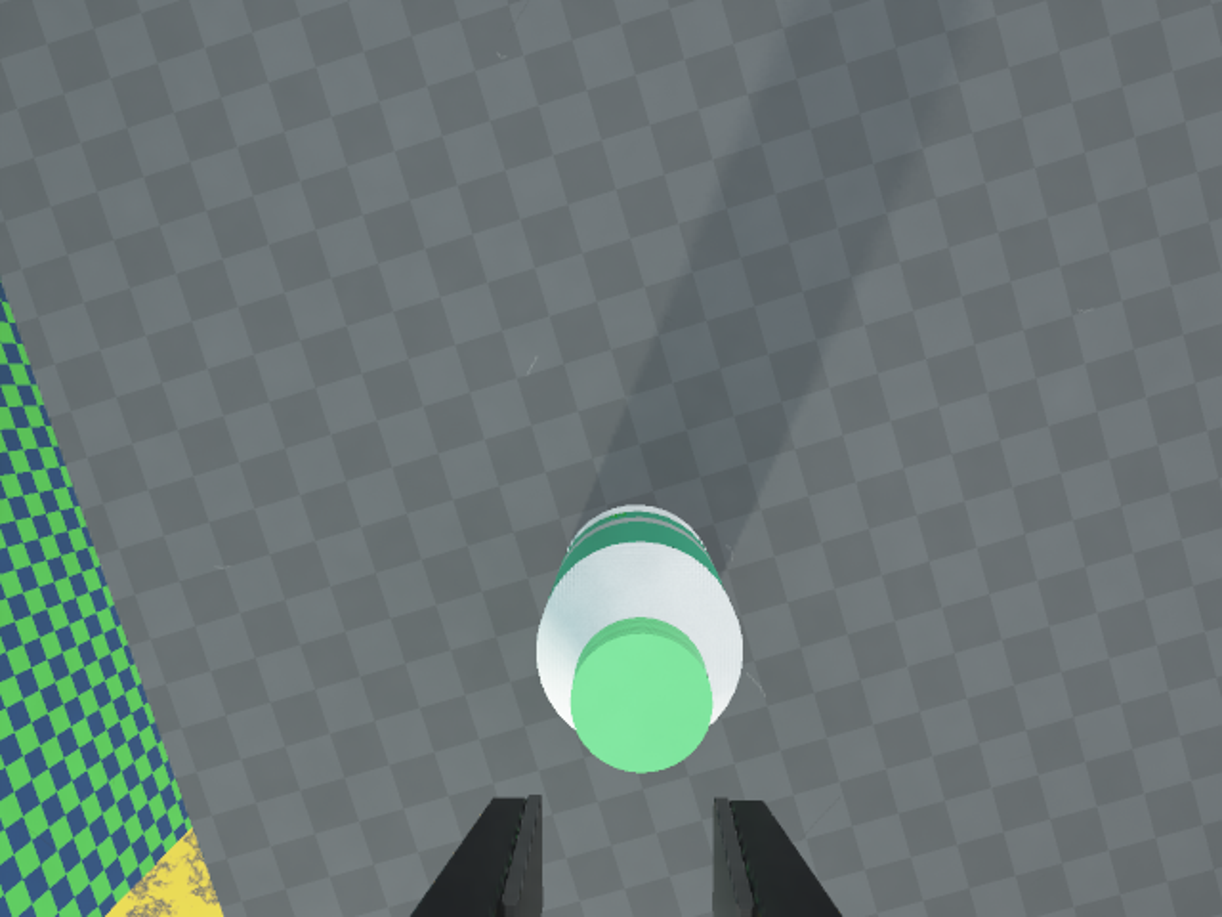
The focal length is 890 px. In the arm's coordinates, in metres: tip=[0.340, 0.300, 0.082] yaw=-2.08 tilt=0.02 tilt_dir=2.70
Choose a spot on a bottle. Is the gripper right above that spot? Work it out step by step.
Bottle: at (638, 639)
Going straight down, the gripper lands at: (627, 704)
Gap right in the picture ≈ 0.002 m
Gap up in the picture ≈ 0.014 m
Picture right, in the arm's axes = (cos(yaw), sin(yaw)) = (cos(-2.08), sin(-2.08)) = (-0.487, -0.873)
Picture up, in the arm's axes = (-sin(yaw), cos(yaw)) = (0.873, -0.487)
Move = gap right · picture right + gap up · picture up = 0.002 · (-0.487, -0.873) + 0.014 · (0.873, -0.487) = (0.011, -0.009) m
Target = tip + move = (0.340, 0.300) + (0.011, -0.009) = (0.351, 0.291) m
Distance to move = √(0.011² + (-0.009)²) = 0.014 m
Lined up (within 0.02 m)? 0.014 < 0.02, so yes
